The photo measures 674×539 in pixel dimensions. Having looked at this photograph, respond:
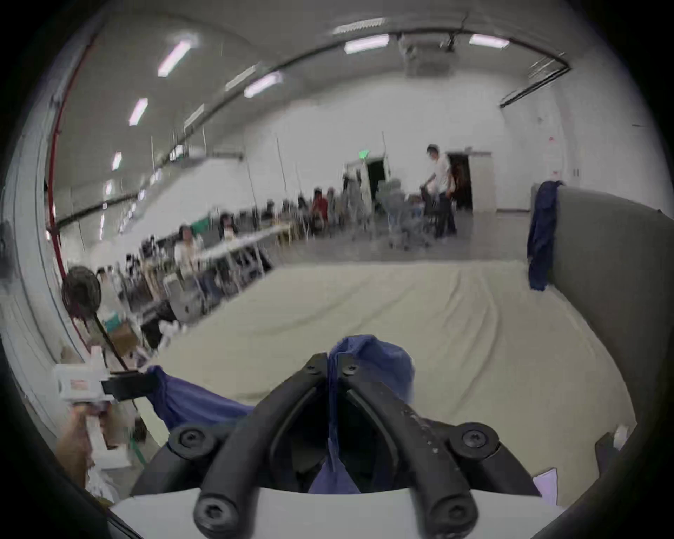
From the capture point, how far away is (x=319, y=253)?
386.0 cm

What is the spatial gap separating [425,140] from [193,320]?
24.880ft

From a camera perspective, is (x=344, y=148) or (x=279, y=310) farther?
(x=344, y=148)

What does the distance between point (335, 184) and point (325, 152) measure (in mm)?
1266

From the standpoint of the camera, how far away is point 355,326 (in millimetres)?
783

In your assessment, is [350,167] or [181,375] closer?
[181,375]

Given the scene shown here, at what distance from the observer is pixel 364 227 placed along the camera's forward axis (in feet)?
14.231

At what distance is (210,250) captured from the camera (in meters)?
1.923

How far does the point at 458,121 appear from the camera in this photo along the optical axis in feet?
14.859

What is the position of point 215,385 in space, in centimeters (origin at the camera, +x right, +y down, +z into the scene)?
(-44.0, 41.7, 55.2)

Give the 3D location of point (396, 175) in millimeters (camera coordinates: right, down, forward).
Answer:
(2009, -3196, 6107)

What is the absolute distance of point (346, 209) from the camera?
562.8 cm

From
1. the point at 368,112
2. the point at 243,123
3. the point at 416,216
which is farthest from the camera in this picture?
the point at 243,123

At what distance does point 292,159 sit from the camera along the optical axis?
23.134ft

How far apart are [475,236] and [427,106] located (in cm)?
496.6

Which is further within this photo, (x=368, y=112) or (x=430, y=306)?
(x=368, y=112)

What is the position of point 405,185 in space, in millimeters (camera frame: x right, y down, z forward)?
(2305, -2882, 6127)

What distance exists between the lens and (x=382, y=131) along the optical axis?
5591 mm

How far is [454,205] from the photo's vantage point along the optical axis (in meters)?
5.137

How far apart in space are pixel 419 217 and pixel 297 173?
19.447ft

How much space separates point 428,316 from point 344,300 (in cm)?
42.2

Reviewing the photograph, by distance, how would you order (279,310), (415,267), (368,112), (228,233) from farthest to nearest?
(368,112) → (228,233) → (415,267) → (279,310)

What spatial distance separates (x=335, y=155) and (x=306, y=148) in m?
1.234
